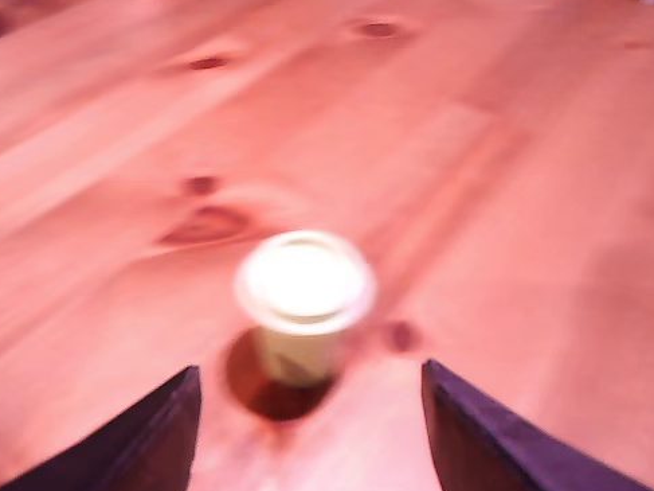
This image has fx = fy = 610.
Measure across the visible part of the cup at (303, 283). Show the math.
Physical size ~ 4.6 cm
Endpoints: (286, 233), (335, 370)
Apparent size = sqrt((335 - 286)**2 + (370 - 233)**2) = 145 px
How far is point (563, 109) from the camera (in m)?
0.316
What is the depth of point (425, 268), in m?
0.233
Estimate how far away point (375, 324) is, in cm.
21.3
